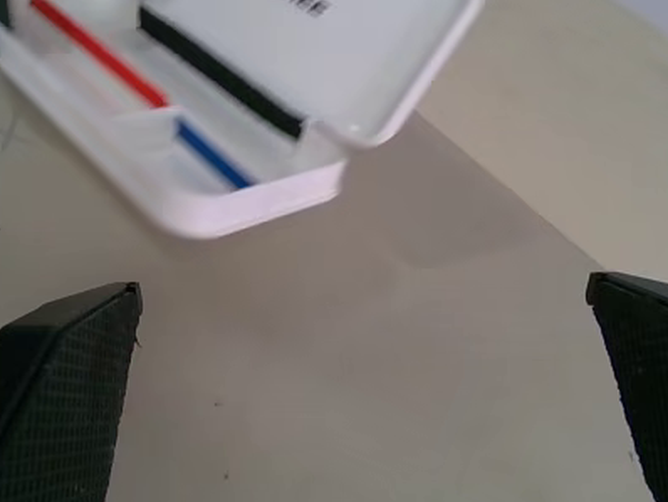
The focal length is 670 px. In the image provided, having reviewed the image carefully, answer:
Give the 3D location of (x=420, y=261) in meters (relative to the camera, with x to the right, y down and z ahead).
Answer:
(0.043, 0.005, 0.332)

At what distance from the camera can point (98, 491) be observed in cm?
8.1

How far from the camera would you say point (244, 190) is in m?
0.267

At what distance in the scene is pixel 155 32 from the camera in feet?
1.149

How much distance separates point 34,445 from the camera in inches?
2.58

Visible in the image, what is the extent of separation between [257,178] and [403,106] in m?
0.073

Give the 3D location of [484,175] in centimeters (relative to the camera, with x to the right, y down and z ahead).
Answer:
(9.2, -4.7, 40.7)

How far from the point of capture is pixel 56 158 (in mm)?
289

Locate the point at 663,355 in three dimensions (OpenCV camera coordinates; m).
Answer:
(0.041, 0.013, 0.083)

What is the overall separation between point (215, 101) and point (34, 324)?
0.889 ft

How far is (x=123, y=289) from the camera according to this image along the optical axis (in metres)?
0.096

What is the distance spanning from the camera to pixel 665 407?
8.2cm

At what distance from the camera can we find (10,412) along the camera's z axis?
0.206 ft

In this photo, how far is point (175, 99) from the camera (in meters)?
0.328
